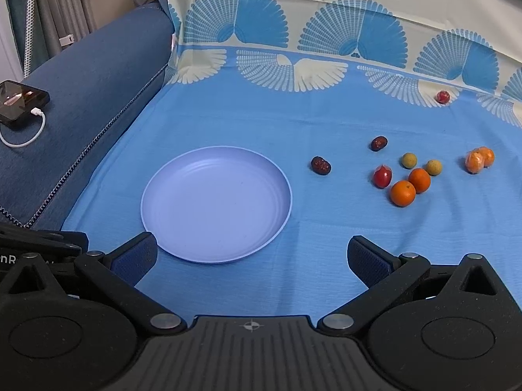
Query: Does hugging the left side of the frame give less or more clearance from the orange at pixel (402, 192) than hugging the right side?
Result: more
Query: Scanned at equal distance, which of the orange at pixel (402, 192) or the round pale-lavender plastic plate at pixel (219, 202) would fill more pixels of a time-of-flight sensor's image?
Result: the round pale-lavender plastic plate
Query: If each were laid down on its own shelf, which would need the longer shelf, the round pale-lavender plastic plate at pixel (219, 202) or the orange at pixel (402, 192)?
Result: the round pale-lavender plastic plate
